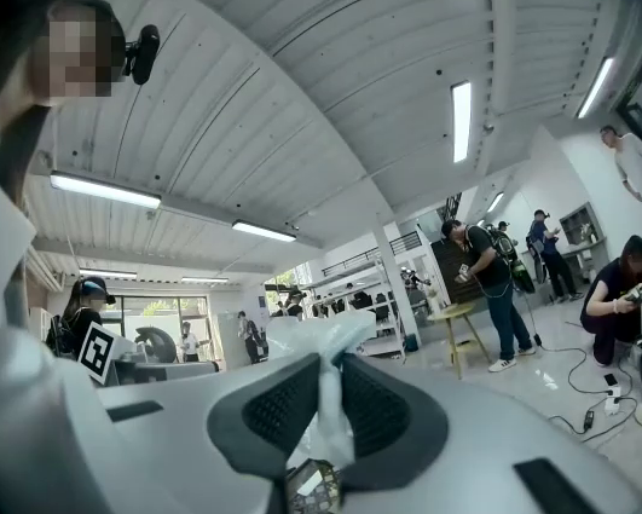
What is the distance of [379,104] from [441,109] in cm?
82.8

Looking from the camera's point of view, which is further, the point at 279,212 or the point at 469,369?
the point at 279,212

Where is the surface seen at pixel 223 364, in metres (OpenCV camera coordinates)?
(-2.911, 3.091, 4.531)

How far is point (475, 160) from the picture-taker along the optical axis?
2423mm

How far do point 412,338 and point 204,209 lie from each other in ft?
12.950

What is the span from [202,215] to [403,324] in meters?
3.867

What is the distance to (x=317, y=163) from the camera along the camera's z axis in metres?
2.218

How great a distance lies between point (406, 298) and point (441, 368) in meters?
1.587

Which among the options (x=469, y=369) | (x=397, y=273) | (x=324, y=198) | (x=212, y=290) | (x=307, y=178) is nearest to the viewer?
(x=469, y=369)

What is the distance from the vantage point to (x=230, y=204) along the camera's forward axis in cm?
254.0

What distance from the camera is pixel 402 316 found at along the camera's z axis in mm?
3164

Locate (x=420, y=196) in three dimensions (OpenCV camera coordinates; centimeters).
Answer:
(199.8, -125.7, 332.7)

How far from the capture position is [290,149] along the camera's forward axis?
193.1 cm

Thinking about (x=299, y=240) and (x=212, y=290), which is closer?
(x=299, y=240)

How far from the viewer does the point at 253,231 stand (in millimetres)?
2716

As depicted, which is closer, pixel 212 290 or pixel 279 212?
pixel 279 212

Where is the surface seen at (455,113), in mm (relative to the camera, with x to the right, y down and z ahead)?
(1236, -1397, 1220)

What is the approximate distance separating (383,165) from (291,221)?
6.090 feet

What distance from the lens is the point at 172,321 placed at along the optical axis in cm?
431.8

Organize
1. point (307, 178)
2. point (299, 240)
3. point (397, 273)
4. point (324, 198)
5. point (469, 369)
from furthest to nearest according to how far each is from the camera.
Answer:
point (299, 240), point (397, 273), point (324, 198), point (307, 178), point (469, 369)

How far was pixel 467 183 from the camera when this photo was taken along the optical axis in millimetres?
2770

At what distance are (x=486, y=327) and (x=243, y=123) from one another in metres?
4.448

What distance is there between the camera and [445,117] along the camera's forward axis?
65.51 inches
